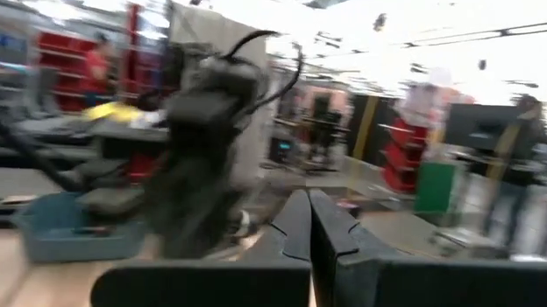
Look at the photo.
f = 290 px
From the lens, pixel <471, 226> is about 331 centimetres away.
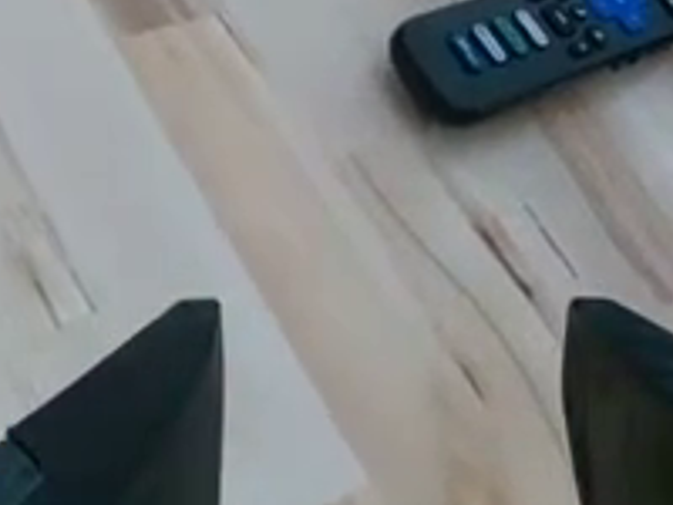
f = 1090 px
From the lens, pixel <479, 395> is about 32 centimetres away.
